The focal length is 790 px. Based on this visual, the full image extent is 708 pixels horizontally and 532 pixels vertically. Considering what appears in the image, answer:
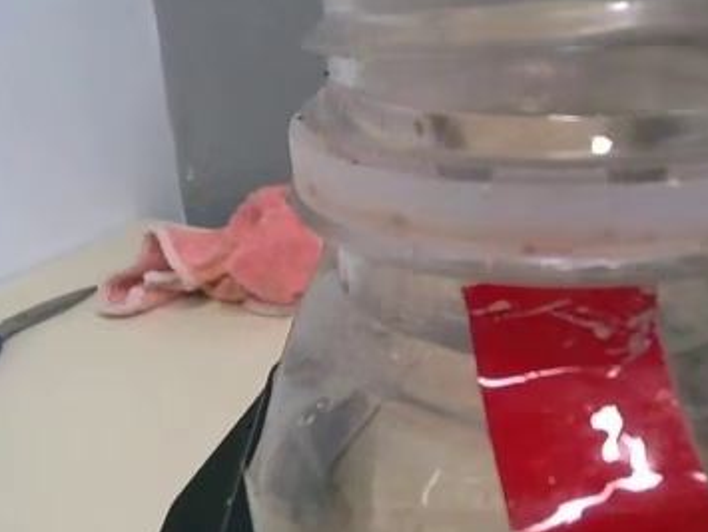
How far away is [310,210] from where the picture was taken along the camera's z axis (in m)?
0.071

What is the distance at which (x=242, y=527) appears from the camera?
0.068 m

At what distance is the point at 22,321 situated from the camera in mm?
645

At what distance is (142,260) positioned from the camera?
0.660 metres

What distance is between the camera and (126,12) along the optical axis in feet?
2.789

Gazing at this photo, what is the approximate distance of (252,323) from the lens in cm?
60.9

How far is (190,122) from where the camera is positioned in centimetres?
91.1

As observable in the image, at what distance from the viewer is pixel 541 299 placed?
2.47 inches

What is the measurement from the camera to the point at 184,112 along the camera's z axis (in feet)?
2.984

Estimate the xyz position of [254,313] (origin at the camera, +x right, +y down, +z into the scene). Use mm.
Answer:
(-76, 38, 625)
